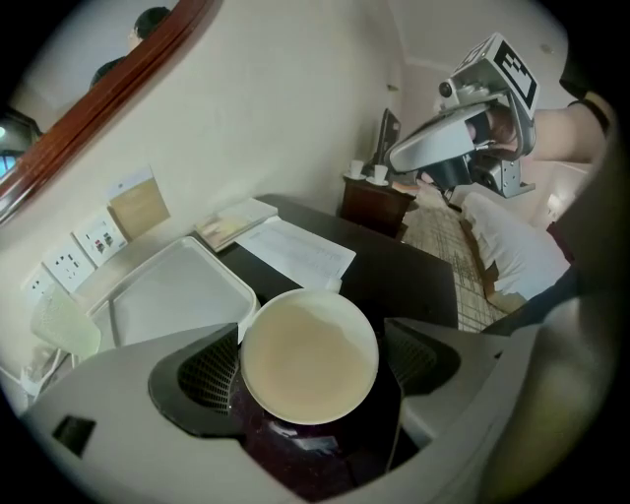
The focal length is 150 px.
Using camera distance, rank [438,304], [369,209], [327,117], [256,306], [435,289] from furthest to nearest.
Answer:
[369,209]
[327,117]
[435,289]
[438,304]
[256,306]

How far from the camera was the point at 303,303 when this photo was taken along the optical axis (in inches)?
4.08

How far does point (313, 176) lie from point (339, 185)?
359 millimetres

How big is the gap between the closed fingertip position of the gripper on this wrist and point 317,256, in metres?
0.157

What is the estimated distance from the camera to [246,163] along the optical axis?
36.5 cm

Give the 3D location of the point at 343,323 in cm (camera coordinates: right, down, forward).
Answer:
(2.2, 5.2, 9.7)

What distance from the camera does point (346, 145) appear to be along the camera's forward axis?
2.689 ft

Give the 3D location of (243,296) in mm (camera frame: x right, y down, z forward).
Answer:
(-89, 62, 179)

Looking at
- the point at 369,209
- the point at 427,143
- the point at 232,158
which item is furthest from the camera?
the point at 369,209

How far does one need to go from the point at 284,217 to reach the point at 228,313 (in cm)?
25.1

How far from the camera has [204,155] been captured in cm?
26.1

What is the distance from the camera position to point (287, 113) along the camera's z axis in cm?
38.6

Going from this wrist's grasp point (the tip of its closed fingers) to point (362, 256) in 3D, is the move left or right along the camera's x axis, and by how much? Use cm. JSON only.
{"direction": "right", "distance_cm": 8.7}

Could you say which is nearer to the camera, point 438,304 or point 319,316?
point 319,316

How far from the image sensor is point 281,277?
225 millimetres

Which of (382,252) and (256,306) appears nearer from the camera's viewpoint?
(256,306)

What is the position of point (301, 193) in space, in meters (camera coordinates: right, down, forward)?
(-0.047, -0.255, 0.646)

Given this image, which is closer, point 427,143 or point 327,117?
point 427,143

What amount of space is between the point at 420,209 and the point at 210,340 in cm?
348.3

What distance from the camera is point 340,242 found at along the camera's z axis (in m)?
0.294

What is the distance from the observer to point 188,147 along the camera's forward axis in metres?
0.223

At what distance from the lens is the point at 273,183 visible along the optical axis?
1.577 feet

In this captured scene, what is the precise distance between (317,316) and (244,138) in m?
0.449

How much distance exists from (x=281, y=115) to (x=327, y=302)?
21.52 inches

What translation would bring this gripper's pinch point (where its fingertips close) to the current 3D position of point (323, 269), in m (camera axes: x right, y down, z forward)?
(0.011, -0.021, 0.131)

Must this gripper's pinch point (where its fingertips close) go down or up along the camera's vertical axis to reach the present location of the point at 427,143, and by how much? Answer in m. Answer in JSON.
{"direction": "up", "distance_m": 0.139}

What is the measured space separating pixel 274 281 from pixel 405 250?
270mm
